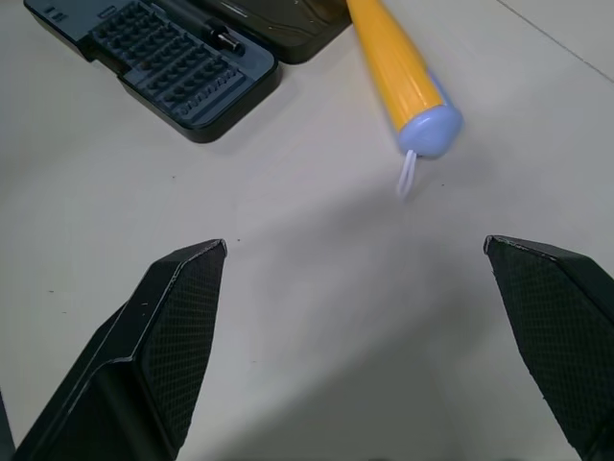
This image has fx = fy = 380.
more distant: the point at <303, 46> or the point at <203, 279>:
point at <303, 46>
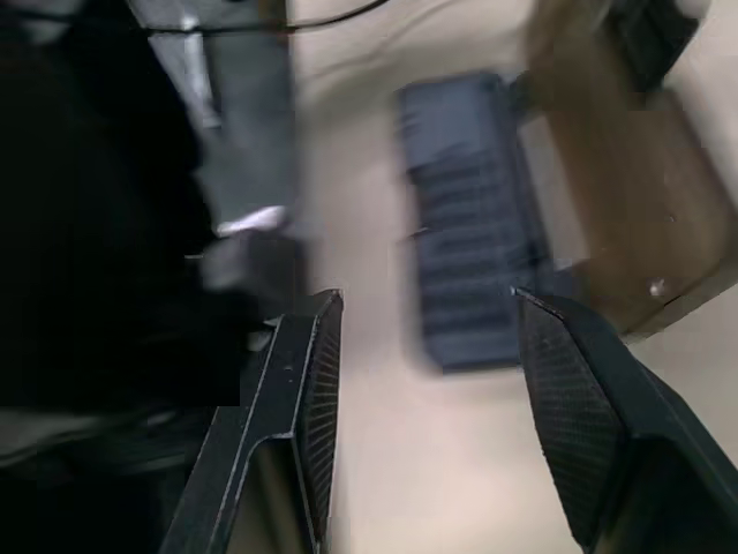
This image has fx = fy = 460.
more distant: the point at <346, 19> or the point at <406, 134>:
point at <346, 19>
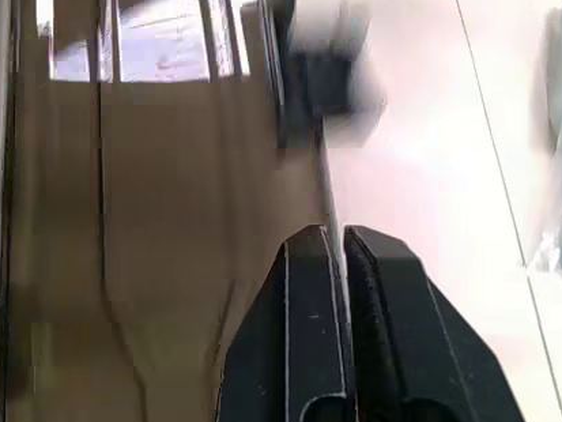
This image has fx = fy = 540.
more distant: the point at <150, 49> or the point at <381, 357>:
point at <150, 49>
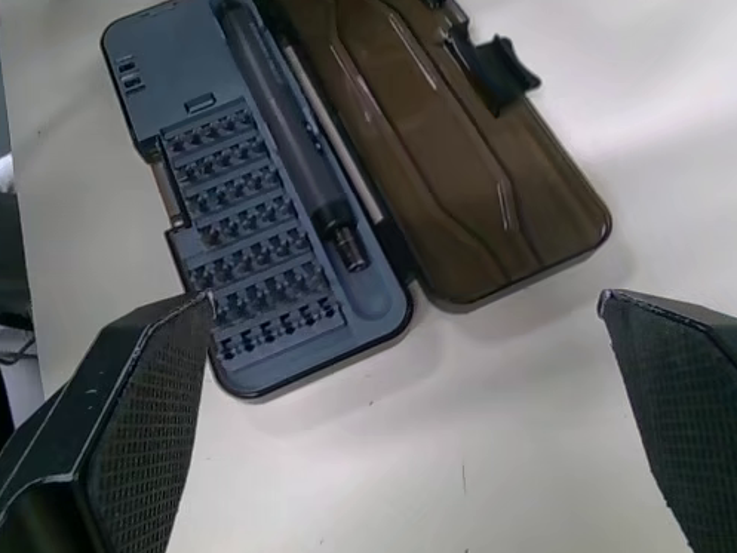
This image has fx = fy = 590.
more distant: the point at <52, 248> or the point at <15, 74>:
point at <15, 74>
